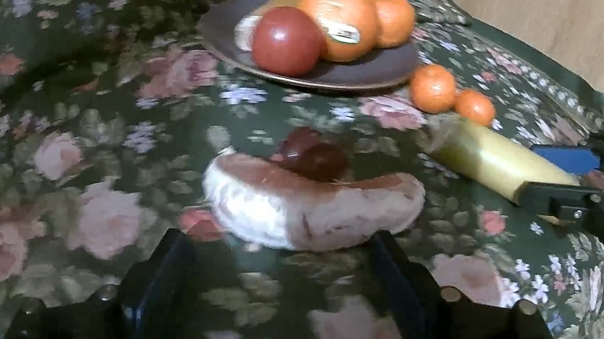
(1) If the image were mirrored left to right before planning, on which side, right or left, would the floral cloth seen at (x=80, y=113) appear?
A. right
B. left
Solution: A.
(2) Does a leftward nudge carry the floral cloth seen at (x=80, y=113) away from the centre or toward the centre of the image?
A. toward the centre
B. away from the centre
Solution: B.
